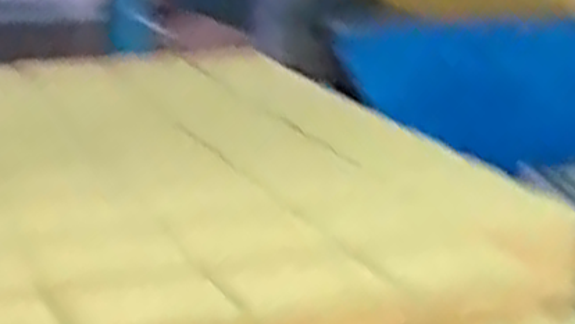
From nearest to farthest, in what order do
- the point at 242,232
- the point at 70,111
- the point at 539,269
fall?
1. the point at 242,232
2. the point at 539,269
3. the point at 70,111

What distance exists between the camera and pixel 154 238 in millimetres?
1051

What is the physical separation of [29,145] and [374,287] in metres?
0.766

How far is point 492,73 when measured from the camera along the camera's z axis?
7.497 feet

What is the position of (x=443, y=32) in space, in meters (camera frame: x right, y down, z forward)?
(0.334, -0.279, 2.238)

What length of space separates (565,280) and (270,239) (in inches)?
14.76

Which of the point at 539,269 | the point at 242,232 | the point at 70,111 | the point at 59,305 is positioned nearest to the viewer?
the point at 59,305

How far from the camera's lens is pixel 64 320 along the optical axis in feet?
3.177

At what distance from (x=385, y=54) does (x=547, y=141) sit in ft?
1.421

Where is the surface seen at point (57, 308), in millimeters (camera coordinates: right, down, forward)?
(-220, 140, 970)

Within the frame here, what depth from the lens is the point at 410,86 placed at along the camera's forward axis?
7.456 feet

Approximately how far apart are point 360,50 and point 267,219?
120.1 cm

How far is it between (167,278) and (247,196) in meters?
0.174

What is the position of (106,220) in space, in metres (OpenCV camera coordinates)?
(-0.190, 0.061, 1.061)

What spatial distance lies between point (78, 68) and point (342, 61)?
69.5cm

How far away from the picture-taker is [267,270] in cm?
105.7

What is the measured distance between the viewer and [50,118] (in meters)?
1.640

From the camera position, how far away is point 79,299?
38.42 inches

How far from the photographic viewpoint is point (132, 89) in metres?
1.709

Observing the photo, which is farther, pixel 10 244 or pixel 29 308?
pixel 10 244

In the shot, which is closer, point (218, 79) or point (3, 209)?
point (3, 209)

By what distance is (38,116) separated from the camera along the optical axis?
64.50 inches

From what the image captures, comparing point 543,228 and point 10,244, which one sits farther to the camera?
point 543,228
